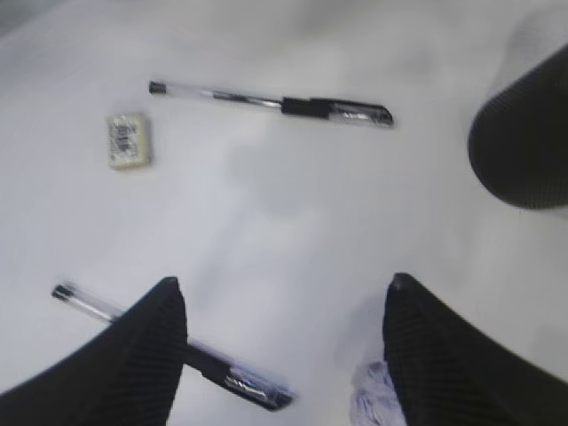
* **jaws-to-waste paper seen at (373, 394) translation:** 1.9 in to the right / 4.4 in down / 2.4 in forward.
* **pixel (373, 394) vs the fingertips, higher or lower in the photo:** Lower.
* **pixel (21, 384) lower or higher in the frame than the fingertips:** Lower.
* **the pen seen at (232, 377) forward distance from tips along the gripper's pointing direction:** 3.2 in.
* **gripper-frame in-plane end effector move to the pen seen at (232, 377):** 1.0 in to the left / 4.7 in down.
